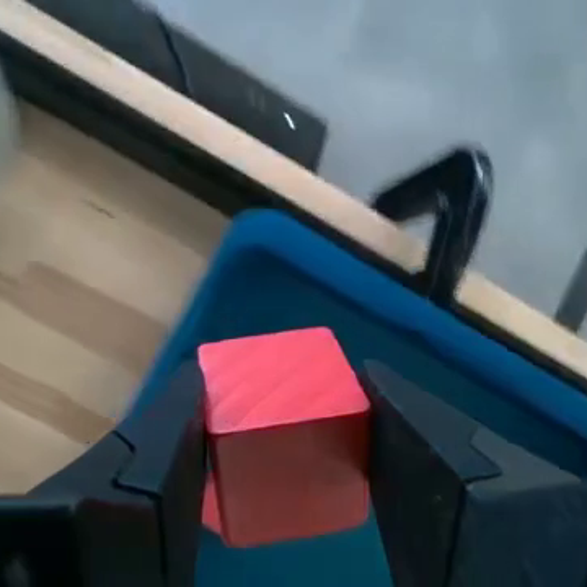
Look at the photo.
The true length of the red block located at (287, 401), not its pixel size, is 40 millimeters.
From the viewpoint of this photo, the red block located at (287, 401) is 93 millimeters away.
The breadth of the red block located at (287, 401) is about 27 millimeters.
